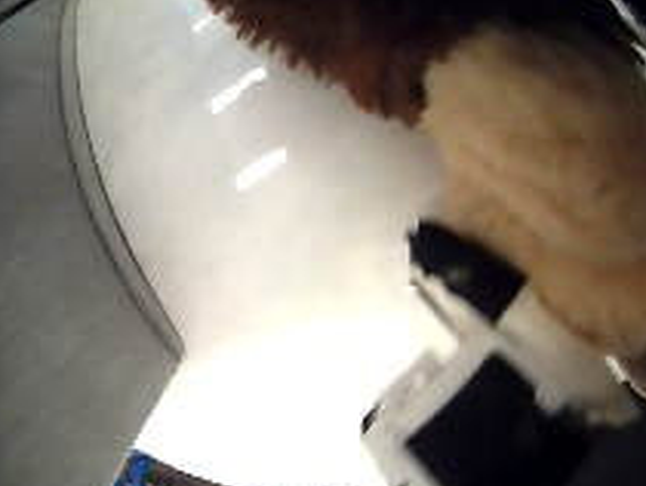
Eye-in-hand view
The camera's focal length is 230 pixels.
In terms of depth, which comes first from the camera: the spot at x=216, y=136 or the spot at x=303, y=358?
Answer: the spot at x=216, y=136
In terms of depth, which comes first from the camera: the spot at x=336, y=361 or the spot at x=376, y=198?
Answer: the spot at x=376, y=198
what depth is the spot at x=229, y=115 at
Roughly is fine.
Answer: 0.07 metres
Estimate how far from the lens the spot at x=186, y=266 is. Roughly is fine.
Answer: 0.09 metres
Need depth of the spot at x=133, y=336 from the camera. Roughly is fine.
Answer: 0.07 metres
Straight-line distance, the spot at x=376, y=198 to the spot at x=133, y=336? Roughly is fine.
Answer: 0.11 metres
